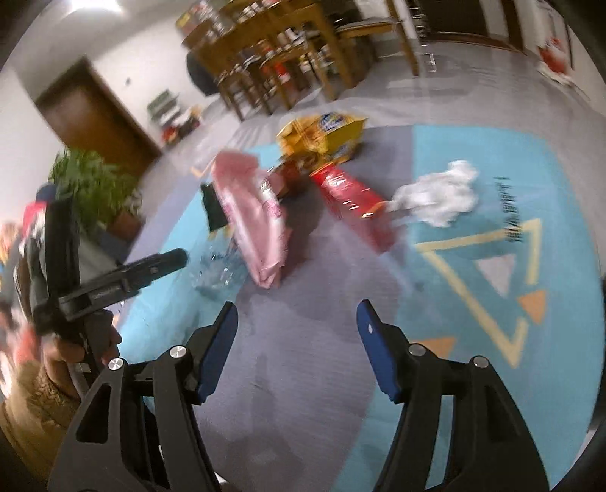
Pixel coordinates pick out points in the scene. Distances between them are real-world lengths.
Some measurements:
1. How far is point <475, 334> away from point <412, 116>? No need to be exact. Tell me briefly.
My estimate is 105 cm.
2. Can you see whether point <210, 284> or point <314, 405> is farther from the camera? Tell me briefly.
Point <210, 284> is more distant.
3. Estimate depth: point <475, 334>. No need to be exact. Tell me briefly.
Approximately 13 cm.
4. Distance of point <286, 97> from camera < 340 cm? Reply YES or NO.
YES
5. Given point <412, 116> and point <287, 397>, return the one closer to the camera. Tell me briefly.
Point <287, 397> is nearer.
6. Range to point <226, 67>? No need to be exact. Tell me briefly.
The depth is 136 cm.
